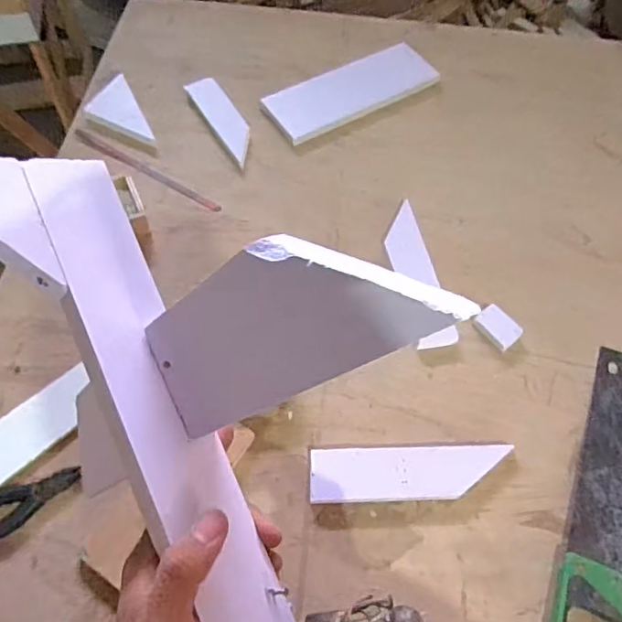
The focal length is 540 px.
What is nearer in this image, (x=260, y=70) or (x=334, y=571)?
(x=334, y=571)

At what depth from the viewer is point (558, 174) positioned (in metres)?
0.965

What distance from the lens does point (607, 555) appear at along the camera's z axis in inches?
25.05

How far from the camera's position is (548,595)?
61.7cm

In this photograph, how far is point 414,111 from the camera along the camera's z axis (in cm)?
102.3

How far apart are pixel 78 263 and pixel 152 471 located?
0.399ft

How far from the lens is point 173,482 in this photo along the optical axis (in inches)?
11.32

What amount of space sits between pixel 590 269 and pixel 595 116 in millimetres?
366

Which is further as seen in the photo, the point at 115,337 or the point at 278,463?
the point at 278,463

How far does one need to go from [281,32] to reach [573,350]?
80.8 centimetres

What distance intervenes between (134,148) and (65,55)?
113.3 centimetres

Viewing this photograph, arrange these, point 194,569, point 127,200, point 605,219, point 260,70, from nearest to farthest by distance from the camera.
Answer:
point 194,569 → point 127,200 → point 605,219 → point 260,70

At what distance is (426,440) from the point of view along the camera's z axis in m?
0.715

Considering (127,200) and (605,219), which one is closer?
(127,200)

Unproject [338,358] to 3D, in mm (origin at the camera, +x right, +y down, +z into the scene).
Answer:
(11, 19, 224)

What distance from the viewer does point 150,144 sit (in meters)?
0.946

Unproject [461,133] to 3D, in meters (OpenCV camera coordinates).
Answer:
(0.279, -0.330, 1.008)

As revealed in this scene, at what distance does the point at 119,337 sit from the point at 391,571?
0.477m

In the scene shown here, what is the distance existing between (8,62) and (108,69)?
2.423 ft

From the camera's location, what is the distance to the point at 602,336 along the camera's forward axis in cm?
79.3

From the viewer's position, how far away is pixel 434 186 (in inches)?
37.15

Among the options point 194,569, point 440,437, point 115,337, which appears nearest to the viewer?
point 194,569

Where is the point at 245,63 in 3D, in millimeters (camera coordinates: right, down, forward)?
(-124, -470, 1031)
